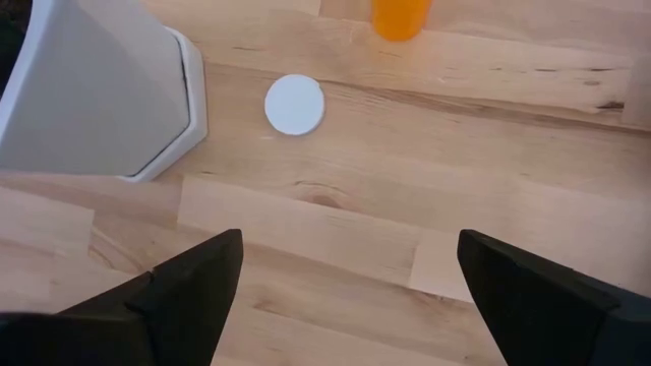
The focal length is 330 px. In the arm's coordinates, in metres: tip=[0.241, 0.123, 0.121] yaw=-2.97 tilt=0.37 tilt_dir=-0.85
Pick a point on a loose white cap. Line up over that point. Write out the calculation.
Loose white cap: at (294, 104)
Where the gripper would land: (374, 201)
Offset right in the picture ≈ -0.060 m
Offset up in the picture ≈ 0.072 m
Picture right, in the arm's axes = (cos(yaw), sin(yaw)) = (cos(-2.97), sin(-2.97)) = (-0.985, -0.171)
Picture up, in the arm's axes = (-sin(yaw), cos(yaw)) = (0.171, -0.985)
Move = offset right * picture right + offset up * picture up = -0.060 * (-0.985, -0.171) + 0.072 * (0.171, -0.985) = (0.071, -0.061) m
New position = tip + move = (0.241, 0.123) + (0.071, -0.061) = (0.312, 0.062) m
Length of the move = sqrt(0.071^2 + (-0.061)^2) = 0.094 m
Lined up to begin with (within 0.02 m)? 0.094 >= 0.02, so no
